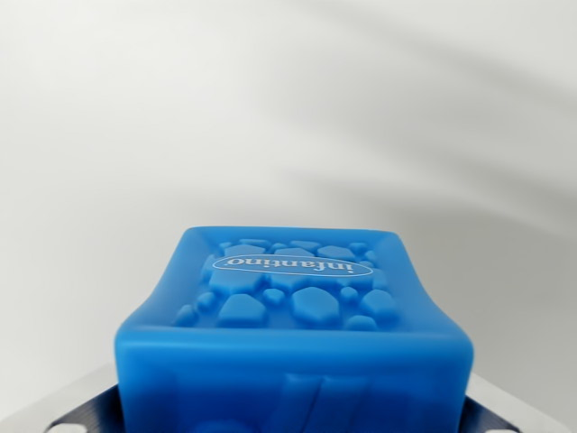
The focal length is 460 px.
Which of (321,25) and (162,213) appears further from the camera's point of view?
(162,213)

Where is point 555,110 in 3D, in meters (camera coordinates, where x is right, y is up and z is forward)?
(0.119, 0.049, 0.211)

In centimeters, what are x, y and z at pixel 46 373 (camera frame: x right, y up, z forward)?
(-13.5, -8.4, 24.9)

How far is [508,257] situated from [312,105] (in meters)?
0.12

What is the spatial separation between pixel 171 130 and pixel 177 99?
0.01 metres

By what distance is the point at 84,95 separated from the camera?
20.9cm

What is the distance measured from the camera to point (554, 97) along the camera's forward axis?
0.688 feet

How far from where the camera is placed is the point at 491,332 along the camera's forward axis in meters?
0.24

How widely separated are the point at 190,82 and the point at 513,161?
0.15 metres

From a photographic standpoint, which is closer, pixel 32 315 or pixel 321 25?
pixel 321 25

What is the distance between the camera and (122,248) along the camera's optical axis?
229mm

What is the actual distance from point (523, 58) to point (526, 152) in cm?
4.2

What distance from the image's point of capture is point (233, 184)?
0.723ft

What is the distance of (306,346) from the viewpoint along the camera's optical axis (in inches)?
2.86

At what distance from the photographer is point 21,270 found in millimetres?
232

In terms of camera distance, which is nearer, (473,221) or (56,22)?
(56,22)

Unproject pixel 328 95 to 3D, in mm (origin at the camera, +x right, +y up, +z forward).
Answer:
(15, 56, 209)

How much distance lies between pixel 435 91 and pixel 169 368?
17.9 centimetres

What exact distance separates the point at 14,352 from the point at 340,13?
0.24m

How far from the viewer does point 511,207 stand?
224mm

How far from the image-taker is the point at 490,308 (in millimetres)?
239
